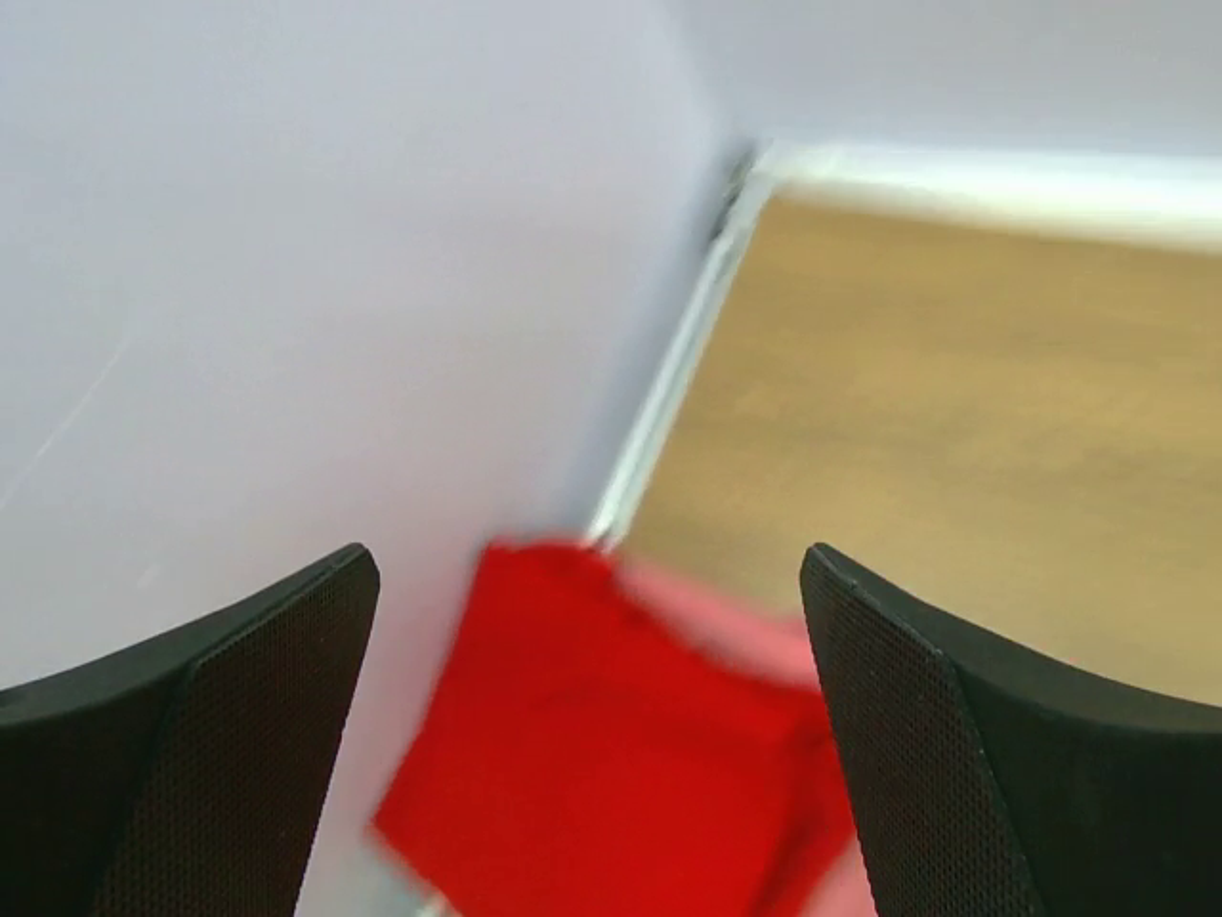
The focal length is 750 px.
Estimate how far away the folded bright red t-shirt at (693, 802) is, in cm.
41.5
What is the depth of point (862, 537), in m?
0.428
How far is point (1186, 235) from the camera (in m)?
0.411
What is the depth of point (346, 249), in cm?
32.1
